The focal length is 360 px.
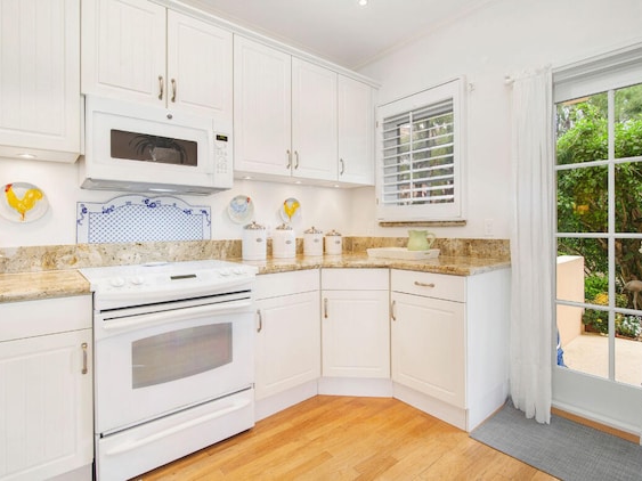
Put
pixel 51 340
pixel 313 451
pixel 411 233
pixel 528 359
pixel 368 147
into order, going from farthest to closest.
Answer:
pixel 368 147
pixel 411 233
pixel 528 359
pixel 313 451
pixel 51 340

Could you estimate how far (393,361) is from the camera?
89.0 inches

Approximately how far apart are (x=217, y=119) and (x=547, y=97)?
6.33ft

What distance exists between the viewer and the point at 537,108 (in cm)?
205

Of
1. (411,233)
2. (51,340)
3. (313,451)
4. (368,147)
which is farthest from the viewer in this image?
(368,147)

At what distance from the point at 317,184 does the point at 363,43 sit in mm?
1209

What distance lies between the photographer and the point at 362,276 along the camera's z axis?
2280 millimetres

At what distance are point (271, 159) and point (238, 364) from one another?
1340 millimetres

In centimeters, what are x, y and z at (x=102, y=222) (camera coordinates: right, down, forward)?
(-129, -10, 209)

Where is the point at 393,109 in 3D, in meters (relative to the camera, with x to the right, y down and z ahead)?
(0.59, -1.06, 2.90)

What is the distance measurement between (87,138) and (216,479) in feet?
5.61

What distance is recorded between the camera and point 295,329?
219cm

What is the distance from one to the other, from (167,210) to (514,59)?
2419 millimetres

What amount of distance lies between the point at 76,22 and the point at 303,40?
1.65m

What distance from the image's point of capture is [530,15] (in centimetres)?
218

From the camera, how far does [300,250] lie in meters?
2.96

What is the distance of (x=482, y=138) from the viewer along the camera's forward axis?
2.41 m

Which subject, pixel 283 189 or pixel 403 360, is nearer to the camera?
pixel 403 360

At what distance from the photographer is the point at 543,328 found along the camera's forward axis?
2.04m

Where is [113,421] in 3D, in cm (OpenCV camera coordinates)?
(-88, 77, 151)

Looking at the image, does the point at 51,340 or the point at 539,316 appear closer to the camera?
the point at 51,340

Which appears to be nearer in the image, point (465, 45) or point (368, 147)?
point (465, 45)

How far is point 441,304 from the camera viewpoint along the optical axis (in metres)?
1.99
